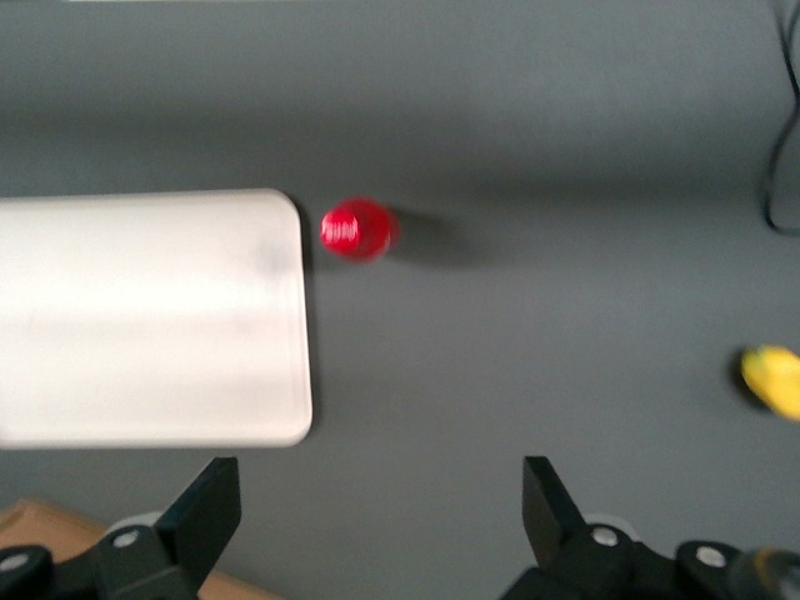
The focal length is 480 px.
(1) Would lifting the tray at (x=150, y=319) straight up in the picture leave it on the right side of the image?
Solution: no
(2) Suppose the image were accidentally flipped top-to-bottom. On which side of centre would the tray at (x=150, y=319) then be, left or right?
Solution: left
